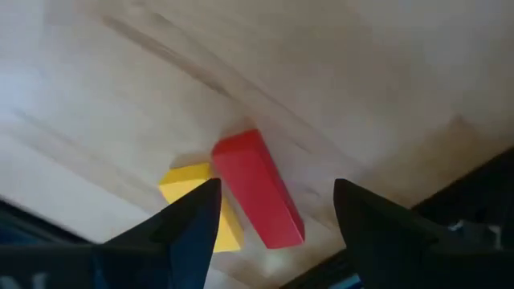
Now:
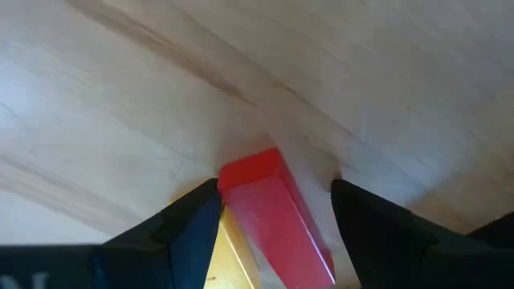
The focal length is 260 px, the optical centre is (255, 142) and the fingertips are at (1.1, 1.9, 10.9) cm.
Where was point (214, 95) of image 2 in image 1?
[208, 92]
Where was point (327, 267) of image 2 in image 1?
[297, 230]
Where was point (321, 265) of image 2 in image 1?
[293, 228]
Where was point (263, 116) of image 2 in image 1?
[244, 109]
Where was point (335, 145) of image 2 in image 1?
[297, 133]
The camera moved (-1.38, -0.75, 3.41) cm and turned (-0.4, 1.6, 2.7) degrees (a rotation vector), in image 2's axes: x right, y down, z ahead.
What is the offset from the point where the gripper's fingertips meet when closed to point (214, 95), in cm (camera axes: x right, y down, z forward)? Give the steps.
Same point in image 1: (208, 92)
Lens distortion: small
With the camera's turn undone = (208, 92) rotated by (0.4, -1.6, -2.7) degrees = (198, 92)
Parallax in x = 198 - 214 = -16 px
Pixels from centre = 198 - 255 = -57 px
Depth = (focal length · move right - pixels from centre · move ahead) / parallax = (260 · (-1.38) - (-57) · 3.41) / (-16) = (-358.8 - (-194.37)) / (-16) = -164.43 / (-16) = 10.3 cm
Right of the camera = (x - centre x) · depth / focal length = (214 - 255) · 10.3 / 260 = -1.6 cm
Down from the camera = (y - centre y) · depth / focal length = (95 - 142) · 10.3 / 260 = -1.9 cm
From the fingertips = (right, down, depth) - fingertips = (-1.6, -1.9, 10.3) - (1.1, 1.9, 10.9) = (-2.7, -3.8, -0.6) cm
Is that point where the fingertips would close? no
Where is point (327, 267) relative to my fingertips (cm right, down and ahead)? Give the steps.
Same point in image 1: (297, 230)
Lens distortion: small
With the camera's turn undone = (297, 230) rotated by (0.4, -1.6, -2.7) degrees = (294, 226)
Parallax in y = 226 - 267 = -41 px
Pixels from centre = 226 - 142 = 84 px
Depth = (focal length · move down - pixels from centre · move ahead) / parallax = (260 · (-0.75) - 84 · 3.41) / (-41) = (-195 - 286.44) / (-41) = -481.44 / (-41) = 11.7 cm
Right of the camera = (x - centre x) · depth / focal length = (327 - 255) · 11.7 / 260 = 3.2 cm
Down from the camera = (y - centre y) · depth / focal length = (267 - 142) · 11.7 / 260 = 5.6 cm
From the fingertips = (right, down, depth) - fingertips = (3.2, 5.6, 11.7) - (1.1, 1.9, 10.9) = (2.1, 3.7, 0.8) cm
Is that point where the fingertips would close? no
